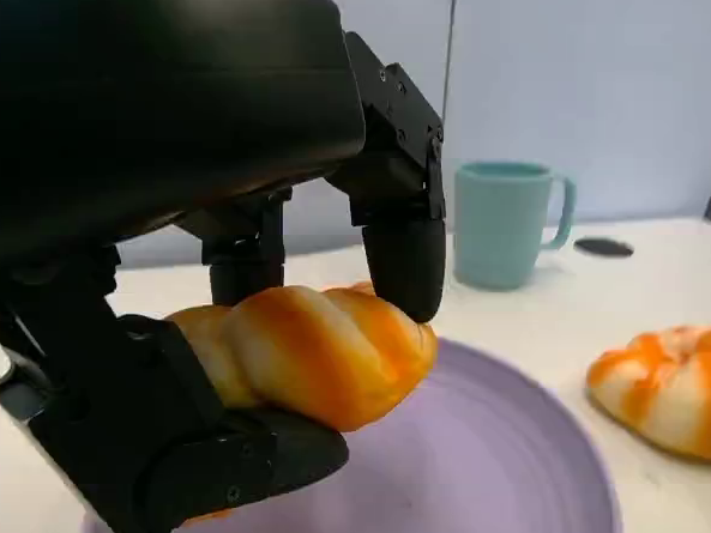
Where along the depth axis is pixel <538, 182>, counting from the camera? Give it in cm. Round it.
34
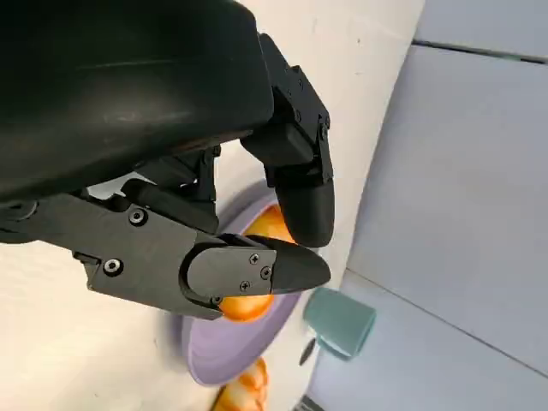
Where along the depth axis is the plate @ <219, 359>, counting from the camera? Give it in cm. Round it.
33
